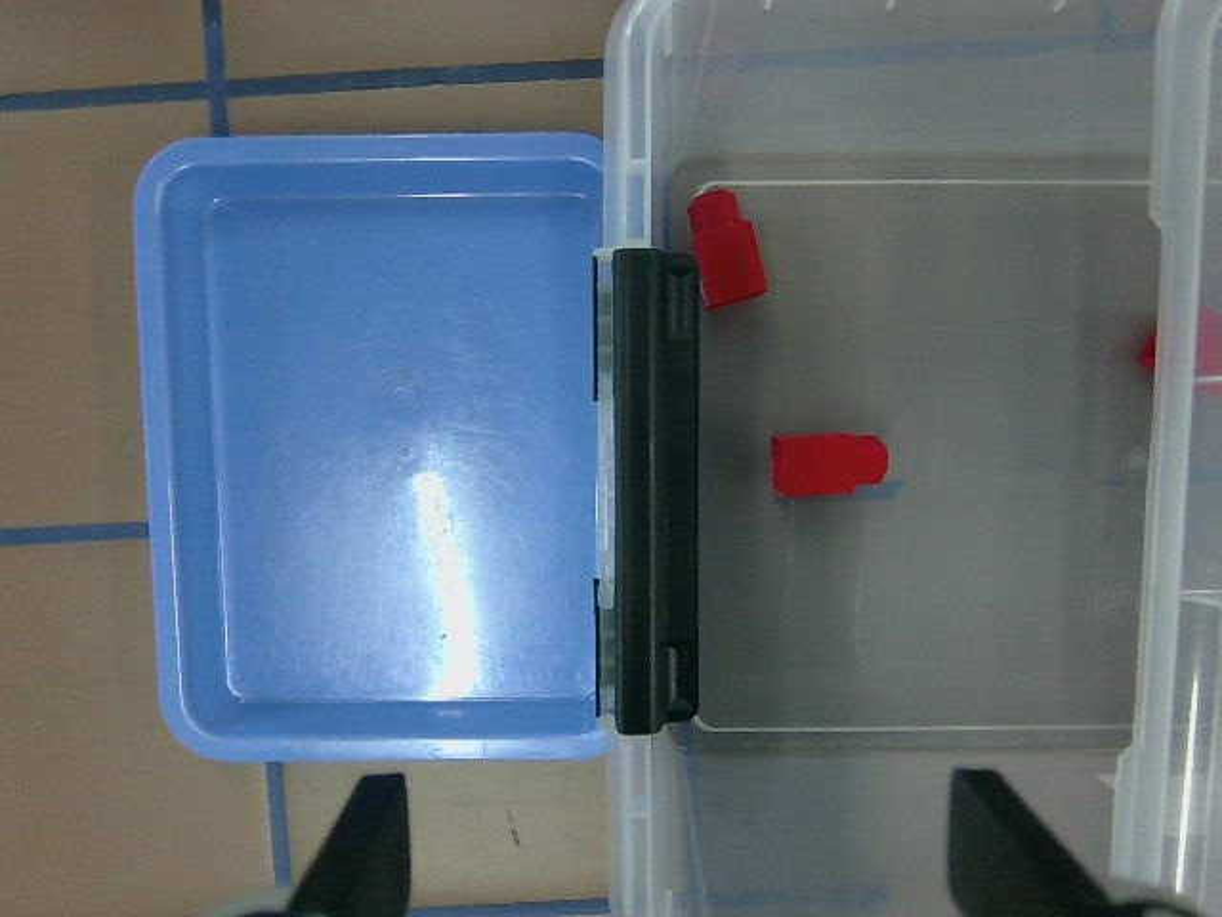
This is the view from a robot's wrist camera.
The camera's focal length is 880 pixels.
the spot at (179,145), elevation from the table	3 centimeters
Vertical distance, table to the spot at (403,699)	0 centimeters
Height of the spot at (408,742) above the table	2 centimeters
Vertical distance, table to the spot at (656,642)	17 centimeters
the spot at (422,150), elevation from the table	3 centimeters
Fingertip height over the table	34 centimeters
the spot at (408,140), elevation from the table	3 centimeters
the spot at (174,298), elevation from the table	2 centimeters
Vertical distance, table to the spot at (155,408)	3 centimeters
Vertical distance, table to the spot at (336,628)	0 centimeters
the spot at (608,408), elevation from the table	17 centimeters
